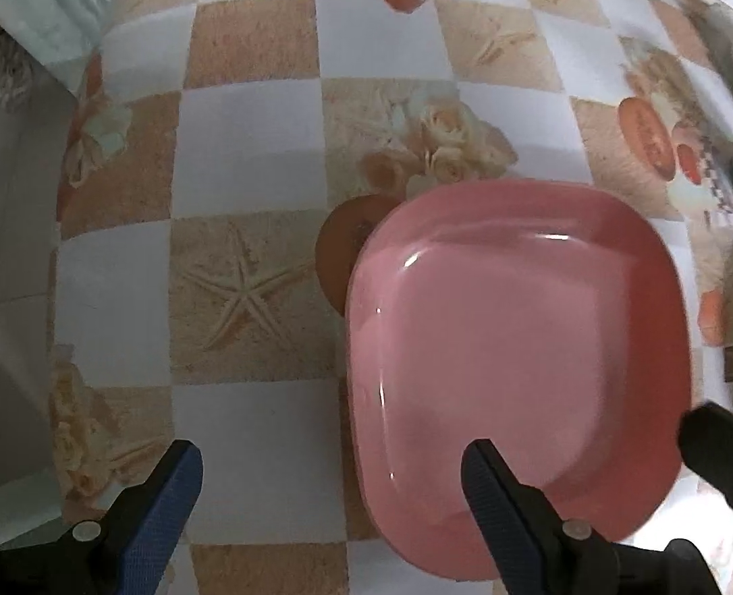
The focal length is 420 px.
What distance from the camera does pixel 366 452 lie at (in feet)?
0.433

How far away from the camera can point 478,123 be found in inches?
6.59

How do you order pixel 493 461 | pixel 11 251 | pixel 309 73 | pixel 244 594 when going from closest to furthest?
pixel 493 461 → pixel 244 594 → pixel 309 73 → pixel 11 251

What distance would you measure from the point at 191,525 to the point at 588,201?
19.7cm

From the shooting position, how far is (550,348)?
0.153 metres

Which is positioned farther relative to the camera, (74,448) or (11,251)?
(11,251)

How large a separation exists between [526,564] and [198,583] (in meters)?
0.132

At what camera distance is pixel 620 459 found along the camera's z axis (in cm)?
14.2

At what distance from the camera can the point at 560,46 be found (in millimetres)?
180

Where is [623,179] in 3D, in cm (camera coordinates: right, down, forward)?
(12.5, -6.0, 16.9)

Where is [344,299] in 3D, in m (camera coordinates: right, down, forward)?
(-0.008, 0.001, 0.151)

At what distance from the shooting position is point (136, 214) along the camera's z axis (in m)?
0.147

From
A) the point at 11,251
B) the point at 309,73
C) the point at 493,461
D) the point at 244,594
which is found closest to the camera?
the point at 493,461

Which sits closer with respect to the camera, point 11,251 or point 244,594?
point 244,594

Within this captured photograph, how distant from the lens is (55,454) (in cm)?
13.4

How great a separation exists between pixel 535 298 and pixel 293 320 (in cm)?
9.5

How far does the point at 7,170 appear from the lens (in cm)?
71.7

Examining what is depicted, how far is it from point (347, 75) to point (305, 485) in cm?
17.0

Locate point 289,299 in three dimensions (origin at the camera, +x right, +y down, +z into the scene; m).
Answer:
(-0.028, 0.001, 0.149)

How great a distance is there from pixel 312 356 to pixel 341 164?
0.248 ft

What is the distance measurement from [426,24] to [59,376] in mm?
236

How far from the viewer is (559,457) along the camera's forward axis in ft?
0.480

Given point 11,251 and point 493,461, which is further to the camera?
point 11,251
